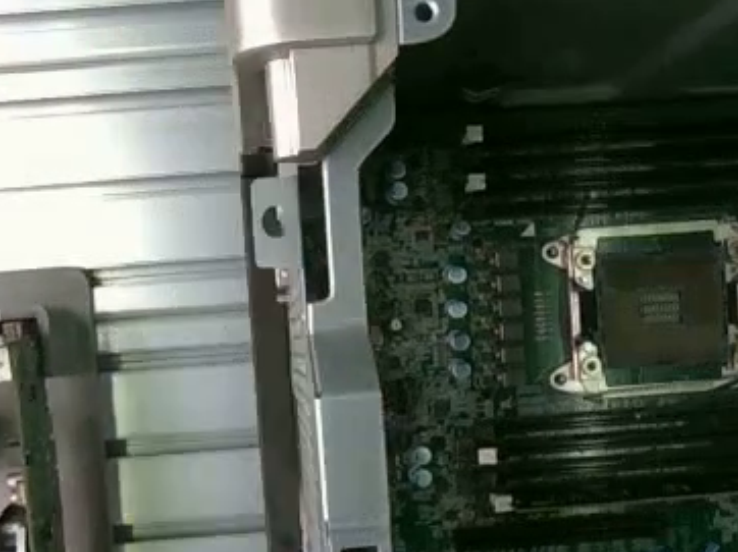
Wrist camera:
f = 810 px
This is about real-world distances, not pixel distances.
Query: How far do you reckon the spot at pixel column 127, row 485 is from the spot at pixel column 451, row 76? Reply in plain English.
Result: About 22.7 centimetres apart.
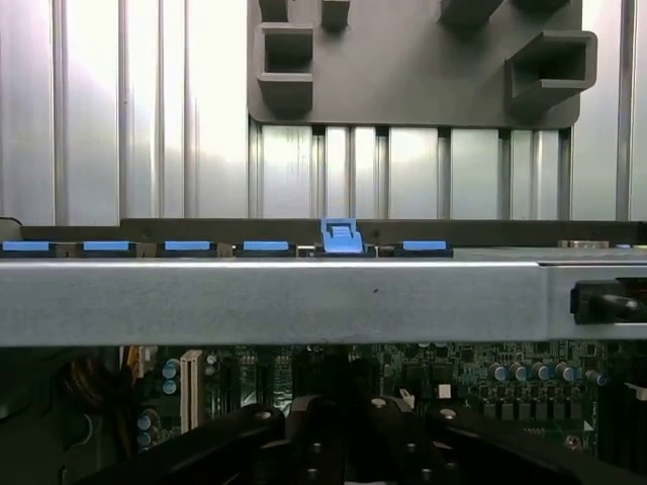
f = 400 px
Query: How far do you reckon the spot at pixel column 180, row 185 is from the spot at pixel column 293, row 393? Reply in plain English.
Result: About 14.5 centimetres apart.
